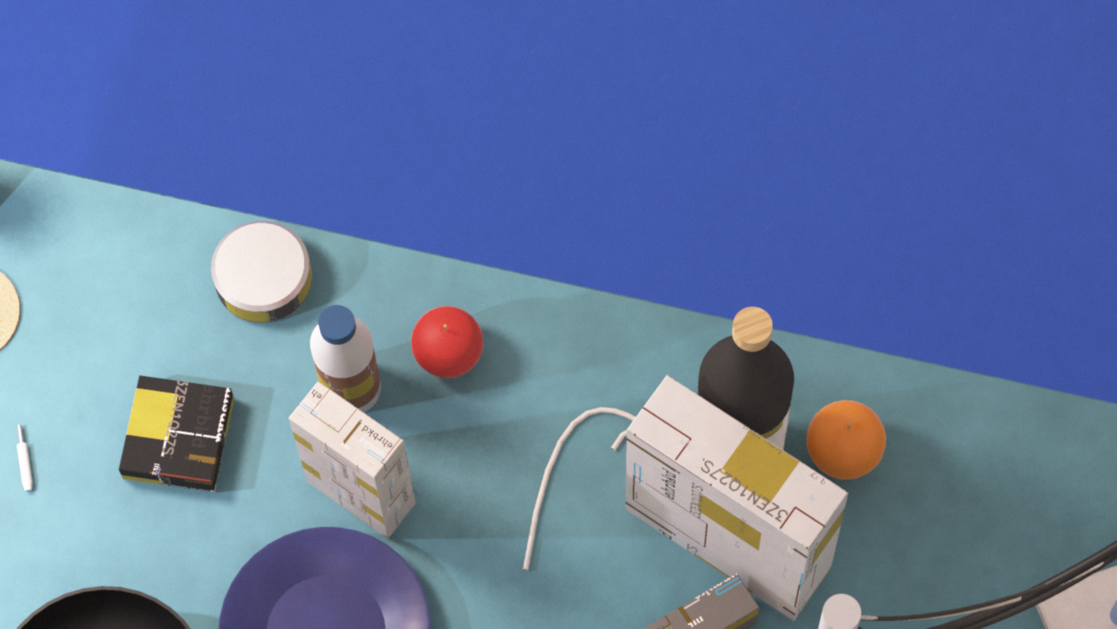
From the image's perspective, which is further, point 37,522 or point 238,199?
point 238,199

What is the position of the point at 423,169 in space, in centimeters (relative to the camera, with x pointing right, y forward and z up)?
(-15.8, 357.9, 16.9)

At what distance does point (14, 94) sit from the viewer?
142.63 inches

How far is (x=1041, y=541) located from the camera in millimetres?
2580

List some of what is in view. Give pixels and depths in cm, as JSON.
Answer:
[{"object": "plug", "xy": [24, 461], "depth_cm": 261.1}, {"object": "bottle", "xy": [345, 357], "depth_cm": 252.0}]

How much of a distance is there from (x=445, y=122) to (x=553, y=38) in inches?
6.56

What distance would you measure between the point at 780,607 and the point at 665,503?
13.7 cm

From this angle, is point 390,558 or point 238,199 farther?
point 238,199

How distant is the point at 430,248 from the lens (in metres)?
3.542

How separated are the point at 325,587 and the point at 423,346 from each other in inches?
8.60

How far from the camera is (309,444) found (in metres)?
2.488

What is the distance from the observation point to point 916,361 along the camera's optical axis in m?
2.642

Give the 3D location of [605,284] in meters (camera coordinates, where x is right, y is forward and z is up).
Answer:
(0.054, 3.522, 0.034)

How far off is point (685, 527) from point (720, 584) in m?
0.055

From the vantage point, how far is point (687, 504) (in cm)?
247.1

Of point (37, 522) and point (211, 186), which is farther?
point (211, 186)

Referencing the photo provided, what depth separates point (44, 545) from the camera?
2.592 meters

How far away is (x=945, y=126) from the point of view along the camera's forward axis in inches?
141.31
